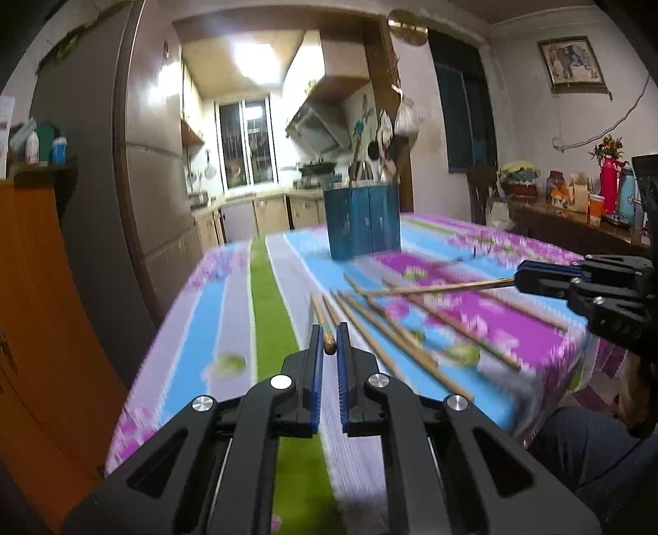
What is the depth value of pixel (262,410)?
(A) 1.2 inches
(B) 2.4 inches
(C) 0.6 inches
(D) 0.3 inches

B

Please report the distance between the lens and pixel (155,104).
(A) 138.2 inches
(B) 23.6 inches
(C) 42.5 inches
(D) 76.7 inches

B

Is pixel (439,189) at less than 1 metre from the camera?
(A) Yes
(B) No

B

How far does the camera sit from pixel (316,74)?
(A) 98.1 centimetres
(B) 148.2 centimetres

B

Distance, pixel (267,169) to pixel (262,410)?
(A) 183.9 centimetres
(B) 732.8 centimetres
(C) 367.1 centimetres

C

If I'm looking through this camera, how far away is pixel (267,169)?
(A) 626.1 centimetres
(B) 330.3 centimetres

B

